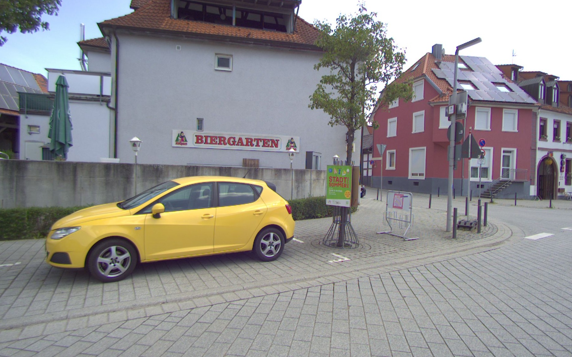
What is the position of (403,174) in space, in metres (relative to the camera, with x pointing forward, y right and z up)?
(30.74, 11.43, 0.40)

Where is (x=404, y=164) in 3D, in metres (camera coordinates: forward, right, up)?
(30.68, 11.46, 1.30)

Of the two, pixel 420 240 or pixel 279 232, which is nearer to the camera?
pixel 279 232

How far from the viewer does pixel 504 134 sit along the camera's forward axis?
88.8ft

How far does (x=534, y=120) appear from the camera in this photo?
27.8 metres

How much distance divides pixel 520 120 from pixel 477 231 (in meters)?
24.4

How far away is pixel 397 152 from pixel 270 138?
66.1 ft

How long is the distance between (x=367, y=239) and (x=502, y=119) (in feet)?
86.9

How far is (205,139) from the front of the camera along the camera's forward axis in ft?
48.4

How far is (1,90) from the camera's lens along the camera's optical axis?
87.9ft

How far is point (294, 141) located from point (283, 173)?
15.8 ft

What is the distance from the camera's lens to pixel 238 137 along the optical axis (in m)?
15.1

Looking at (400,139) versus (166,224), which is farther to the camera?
(400,139)

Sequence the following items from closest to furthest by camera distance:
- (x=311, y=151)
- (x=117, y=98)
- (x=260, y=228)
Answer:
(x=260, y=228) → (x=311, y=151) → (x=117, y=98)

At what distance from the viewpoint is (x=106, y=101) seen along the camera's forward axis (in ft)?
45.8

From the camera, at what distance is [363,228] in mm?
8710

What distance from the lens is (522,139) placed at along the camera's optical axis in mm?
27366

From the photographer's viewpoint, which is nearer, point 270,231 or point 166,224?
point 166,224

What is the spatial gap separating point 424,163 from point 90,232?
1117 inches

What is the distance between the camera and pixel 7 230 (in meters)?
6.70

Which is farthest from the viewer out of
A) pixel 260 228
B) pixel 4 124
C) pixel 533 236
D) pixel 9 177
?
pixel 4 124

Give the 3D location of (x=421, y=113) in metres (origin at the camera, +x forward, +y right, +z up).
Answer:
(28.80, 12.29, 5.69)

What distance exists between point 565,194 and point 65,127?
38722 millimetres
